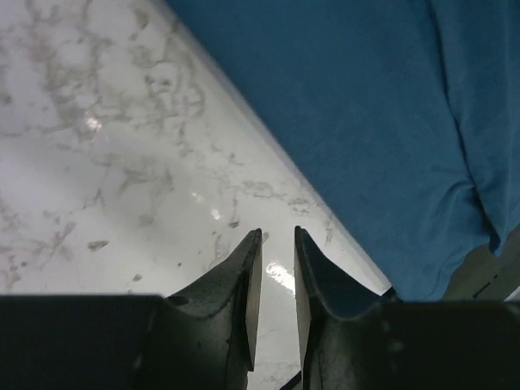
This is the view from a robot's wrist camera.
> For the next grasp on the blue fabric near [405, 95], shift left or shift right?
Right
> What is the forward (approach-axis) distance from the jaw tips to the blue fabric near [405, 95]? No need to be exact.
11cm
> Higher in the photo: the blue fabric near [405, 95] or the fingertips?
The blue fabric near [405, 95]
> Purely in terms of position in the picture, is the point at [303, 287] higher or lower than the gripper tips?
Lower
